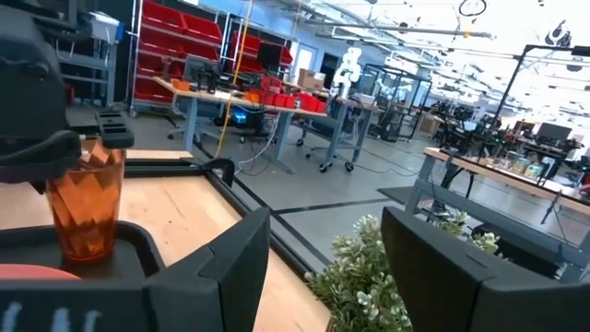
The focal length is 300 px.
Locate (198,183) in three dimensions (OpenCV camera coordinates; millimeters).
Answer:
(-229, 38, 698)

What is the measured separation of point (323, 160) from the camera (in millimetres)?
4132

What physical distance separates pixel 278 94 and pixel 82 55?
2451mm

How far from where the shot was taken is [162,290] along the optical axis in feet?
0.125

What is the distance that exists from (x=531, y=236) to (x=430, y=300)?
2.426 m

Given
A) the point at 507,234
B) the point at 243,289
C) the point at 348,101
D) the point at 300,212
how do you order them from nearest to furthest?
the point at 243,289 < the point at 507,234 < the point at 300,212 < the point at 348,101

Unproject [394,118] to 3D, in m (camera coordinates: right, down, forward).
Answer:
(1.622, -0.813, 4.926)

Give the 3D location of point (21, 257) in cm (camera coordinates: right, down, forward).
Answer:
(-35.4, 11.6, 38.0)

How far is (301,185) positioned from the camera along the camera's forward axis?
10.215ft

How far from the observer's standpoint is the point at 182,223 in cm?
53.7

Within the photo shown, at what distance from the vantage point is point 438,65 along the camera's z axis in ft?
15.065

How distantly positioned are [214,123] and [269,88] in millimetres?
1085

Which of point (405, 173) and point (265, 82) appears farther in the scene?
point (405, 173)

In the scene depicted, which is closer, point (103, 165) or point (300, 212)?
point (103, 165)

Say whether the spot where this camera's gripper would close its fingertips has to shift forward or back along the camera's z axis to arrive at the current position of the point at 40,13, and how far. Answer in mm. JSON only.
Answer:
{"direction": "forward", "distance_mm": 130}

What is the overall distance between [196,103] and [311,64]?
280.2 cm

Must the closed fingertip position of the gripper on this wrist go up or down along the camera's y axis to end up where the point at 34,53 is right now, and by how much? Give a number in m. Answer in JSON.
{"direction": "up", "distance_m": 0.096}

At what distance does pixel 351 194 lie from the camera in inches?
126.71

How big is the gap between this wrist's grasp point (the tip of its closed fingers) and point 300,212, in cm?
249.0

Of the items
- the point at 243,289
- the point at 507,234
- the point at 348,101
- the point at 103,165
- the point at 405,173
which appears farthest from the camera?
the point at 405,173

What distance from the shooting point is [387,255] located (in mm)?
100

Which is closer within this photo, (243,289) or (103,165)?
(243,289)

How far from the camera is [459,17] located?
4.230 metres

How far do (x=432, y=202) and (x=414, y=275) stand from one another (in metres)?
3.053

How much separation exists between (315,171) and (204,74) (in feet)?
5.481

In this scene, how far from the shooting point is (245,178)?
116.17 inches

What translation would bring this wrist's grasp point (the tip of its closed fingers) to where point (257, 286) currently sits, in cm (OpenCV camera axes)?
(-2.2, 1.6, -2.3)
